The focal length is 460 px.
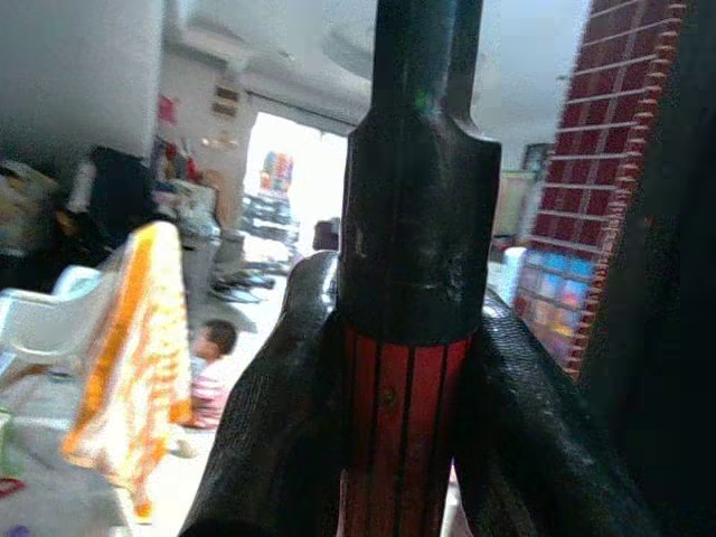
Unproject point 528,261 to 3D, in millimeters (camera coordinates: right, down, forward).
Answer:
(300, -11, 824)

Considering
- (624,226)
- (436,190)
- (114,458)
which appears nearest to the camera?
(436,190)

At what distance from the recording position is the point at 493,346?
0.207ft

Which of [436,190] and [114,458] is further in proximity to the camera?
[114,458]

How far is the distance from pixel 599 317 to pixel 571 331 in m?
0.05

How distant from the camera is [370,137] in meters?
0.06

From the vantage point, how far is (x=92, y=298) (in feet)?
3.63

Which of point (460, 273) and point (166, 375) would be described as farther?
point (166, 375)

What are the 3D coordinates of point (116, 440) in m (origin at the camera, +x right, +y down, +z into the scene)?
(-0.607, 0.429, 1.130)

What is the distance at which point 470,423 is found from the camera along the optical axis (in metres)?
0.07

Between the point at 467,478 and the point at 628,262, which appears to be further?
the point at 628,262

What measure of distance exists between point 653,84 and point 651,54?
42 millimetres

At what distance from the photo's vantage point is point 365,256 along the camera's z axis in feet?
0.21

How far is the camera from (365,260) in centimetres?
6.4

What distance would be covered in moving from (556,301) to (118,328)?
1000 millimetres

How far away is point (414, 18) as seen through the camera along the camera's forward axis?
0.179 feet

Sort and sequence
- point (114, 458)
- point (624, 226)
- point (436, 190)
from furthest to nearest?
point (114, 458)
point (624, 226)
point (436, 190)

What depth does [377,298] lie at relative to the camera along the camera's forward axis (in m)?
0.06

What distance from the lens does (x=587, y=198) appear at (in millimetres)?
736

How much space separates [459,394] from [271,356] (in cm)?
2.8

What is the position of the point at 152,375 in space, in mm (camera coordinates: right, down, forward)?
(-569, 294, 1243)

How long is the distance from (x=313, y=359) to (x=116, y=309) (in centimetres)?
122.3
